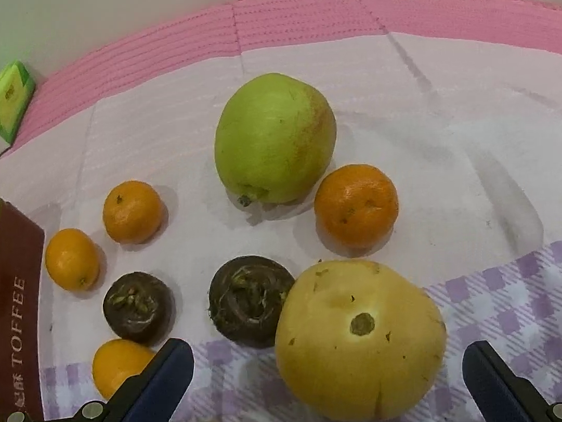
- If a pointer moved straight across the picture from left to right, would it pass the dark fruit located at (248,289) before the small round orange fruit located at (355,202)?
- yes
- Reading the scene left to right like a line of text, which comes first, the small round orange fruit located at (355,202) or the dark fruit located at (248,289)?
- the dark fruit
